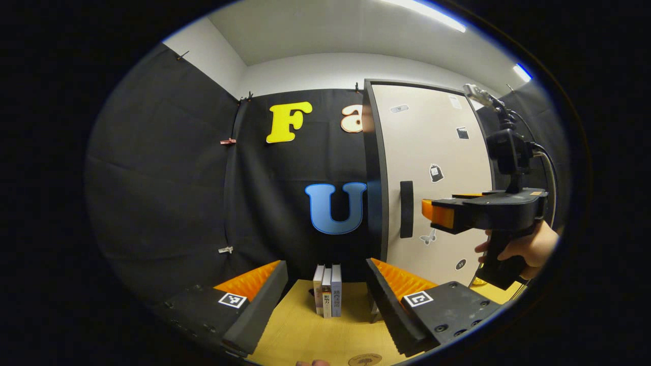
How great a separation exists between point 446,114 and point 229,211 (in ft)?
3.634

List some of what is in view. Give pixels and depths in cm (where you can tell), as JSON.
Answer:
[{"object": "round coaster", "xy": [365, 360]}, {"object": "wooden table", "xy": [305, 330]}, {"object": "handle", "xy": [406, 209], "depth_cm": 34.8}]

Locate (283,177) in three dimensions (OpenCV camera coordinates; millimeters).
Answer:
(-226, -44, 876)

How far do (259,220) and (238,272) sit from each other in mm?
425

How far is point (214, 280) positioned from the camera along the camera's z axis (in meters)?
0.563

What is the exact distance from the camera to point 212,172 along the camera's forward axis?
2.403ft

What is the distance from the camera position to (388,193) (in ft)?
1.217

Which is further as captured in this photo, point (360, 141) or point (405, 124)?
point (360, 141)

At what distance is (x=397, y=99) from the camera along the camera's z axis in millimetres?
385

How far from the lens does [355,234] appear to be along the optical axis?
2.686 ft

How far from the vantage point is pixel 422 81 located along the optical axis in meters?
0.954

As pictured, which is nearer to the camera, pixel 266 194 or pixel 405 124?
pixel 405 124

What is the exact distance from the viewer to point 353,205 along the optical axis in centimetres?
82.5

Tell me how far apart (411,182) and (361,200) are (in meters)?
0.481

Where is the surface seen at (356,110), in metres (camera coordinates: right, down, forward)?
(0.210, -0.548, 0.943)

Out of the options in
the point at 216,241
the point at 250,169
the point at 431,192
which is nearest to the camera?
the point at 431,192

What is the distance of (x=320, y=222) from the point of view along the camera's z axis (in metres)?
0.834

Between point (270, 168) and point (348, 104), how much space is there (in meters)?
0.694
